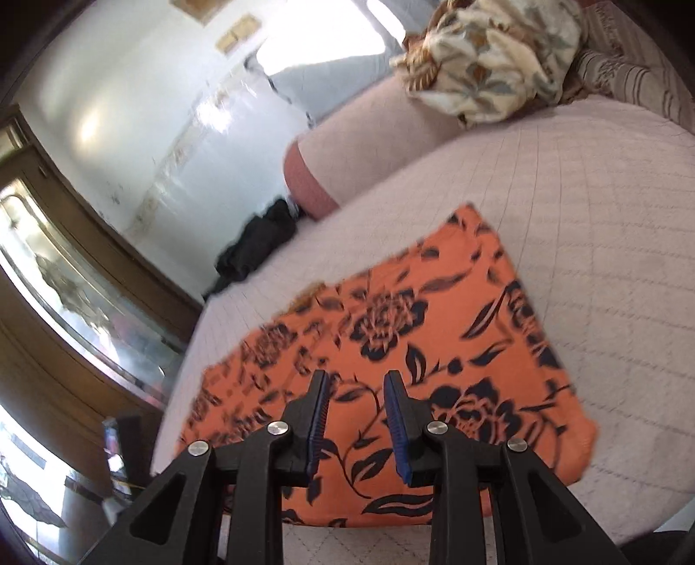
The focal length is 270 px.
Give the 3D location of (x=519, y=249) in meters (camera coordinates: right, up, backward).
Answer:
(0.161, 0.049, -0.217)

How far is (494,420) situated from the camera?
0.115 meters

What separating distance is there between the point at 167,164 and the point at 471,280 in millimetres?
1194

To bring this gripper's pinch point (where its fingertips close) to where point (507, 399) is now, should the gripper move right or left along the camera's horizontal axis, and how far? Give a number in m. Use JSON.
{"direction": "right", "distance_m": 0.080}

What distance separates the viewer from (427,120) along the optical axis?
48.6cm

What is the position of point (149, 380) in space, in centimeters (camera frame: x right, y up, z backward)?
(-82.6, -32.5, -82.0)

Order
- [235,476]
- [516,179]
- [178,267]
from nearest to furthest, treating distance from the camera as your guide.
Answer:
[235,476]
[516,179]
[178,267]

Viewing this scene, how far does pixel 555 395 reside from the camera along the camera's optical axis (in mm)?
94

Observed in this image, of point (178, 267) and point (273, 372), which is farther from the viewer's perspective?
point (178, 267)

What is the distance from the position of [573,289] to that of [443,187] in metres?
0.283

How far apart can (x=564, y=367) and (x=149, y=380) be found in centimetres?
122.2

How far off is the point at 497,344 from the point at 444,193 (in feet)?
0.977

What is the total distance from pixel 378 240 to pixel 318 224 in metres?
0.282

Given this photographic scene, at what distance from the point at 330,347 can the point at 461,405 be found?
0.148m

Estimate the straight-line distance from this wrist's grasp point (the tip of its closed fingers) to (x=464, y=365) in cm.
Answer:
7.3

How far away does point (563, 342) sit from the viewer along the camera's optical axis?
14.2 cm

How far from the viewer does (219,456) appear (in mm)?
63

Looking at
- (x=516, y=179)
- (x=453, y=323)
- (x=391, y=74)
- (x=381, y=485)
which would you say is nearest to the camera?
(x=381, y=485)

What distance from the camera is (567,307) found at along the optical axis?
0.153 metres

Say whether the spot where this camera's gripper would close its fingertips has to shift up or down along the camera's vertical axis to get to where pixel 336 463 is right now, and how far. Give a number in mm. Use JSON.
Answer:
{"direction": "down", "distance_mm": 79}

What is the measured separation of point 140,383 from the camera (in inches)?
30.89

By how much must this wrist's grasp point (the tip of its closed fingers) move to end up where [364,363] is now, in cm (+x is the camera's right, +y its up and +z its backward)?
(0.9, -1.5, -8.7)

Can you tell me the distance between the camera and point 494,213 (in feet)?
0.884

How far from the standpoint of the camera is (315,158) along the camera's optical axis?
602mm

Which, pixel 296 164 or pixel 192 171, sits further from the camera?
pixel 192 171

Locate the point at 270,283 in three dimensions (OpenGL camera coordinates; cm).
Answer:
(-18.2, 3.9, -57.6)

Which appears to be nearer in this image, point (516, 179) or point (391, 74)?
point (516, 179)
